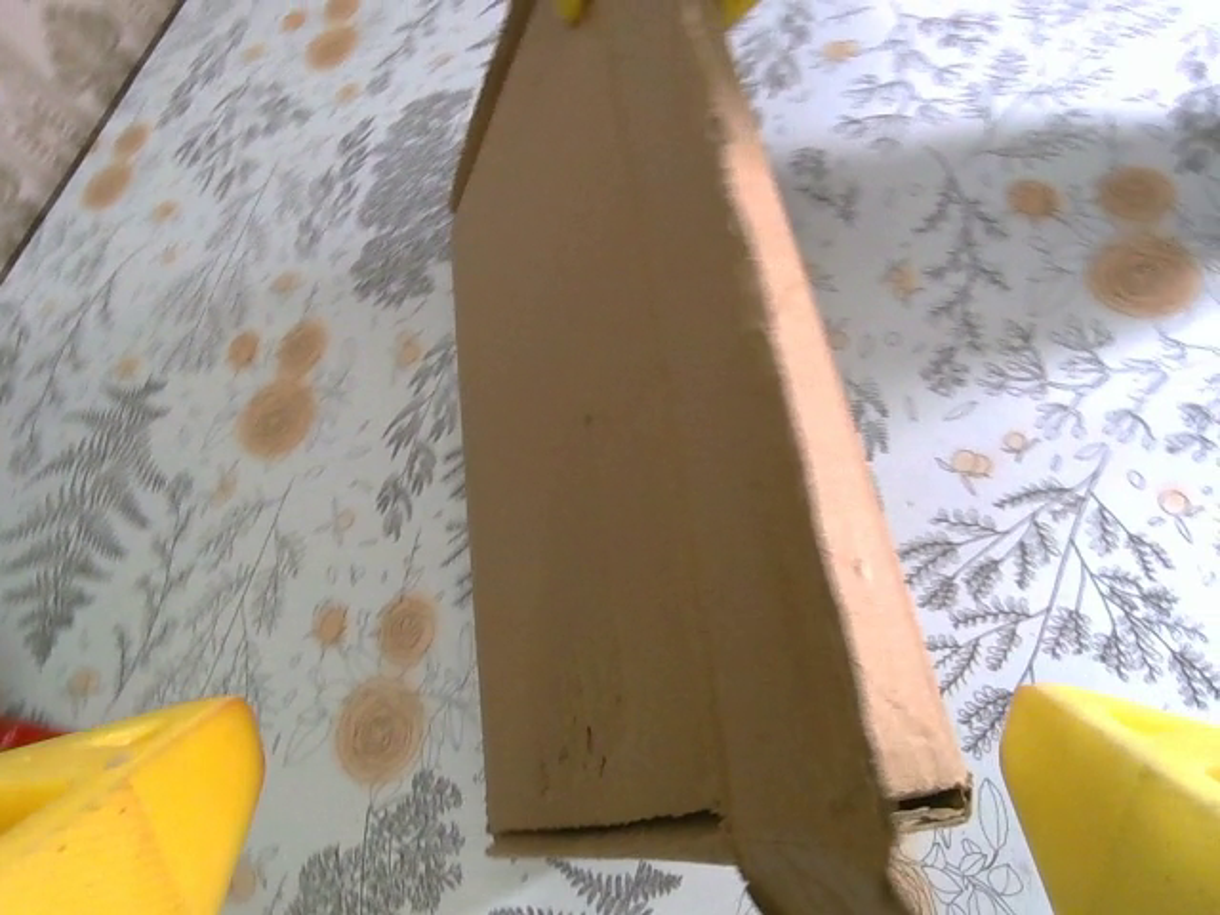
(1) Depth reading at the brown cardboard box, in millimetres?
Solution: 141 millimeters
